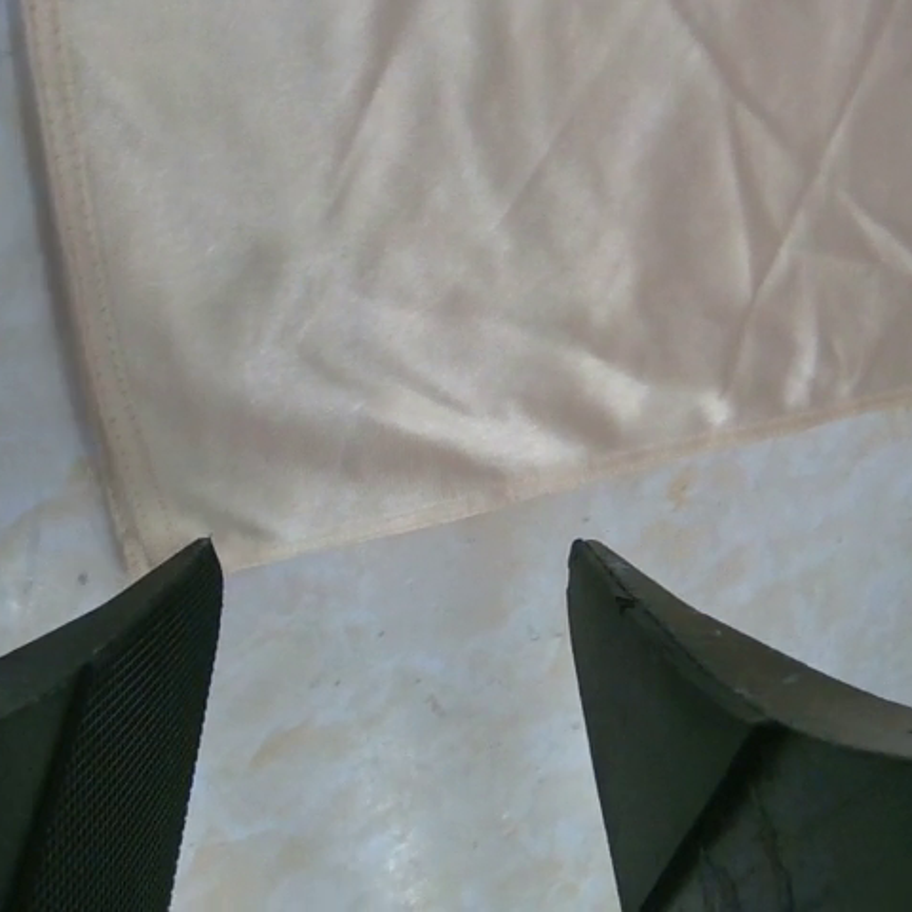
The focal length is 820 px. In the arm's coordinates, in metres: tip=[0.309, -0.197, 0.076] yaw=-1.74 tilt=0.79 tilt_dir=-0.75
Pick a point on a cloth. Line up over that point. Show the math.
Cloth: at (496, 247)
Spot straight below the gripper: (269, 482)
Offset right in the picture ≈ 0.065 m
Offset up in the picture ≈ 0.057 m
Picture right, in the arm's axes = (cos(yaw), sin(yaw)) = (cos(-1.74), sin(-1.74)) = (-0.168, -0.986)
Picture up, in the arm's axes = (-sin(yaw), cos(yaw)) = (0.986, -0.168)
Move = offset right × picture right + offset up × picture up = 0.065 × (-0.168, -0.986) + 0.057 × (0.986, -0.168) = (0.045, -0.074) m
Goal = tip + move = (0.309, -0.197) + (0.045, -0.074) = (0.354, -0.271) m
Length of the move = √(0.045² + (-0.074)²) = 0.087 m
Already lined up (within 0.02 m)? 0.087 ≥ 0.02, so no
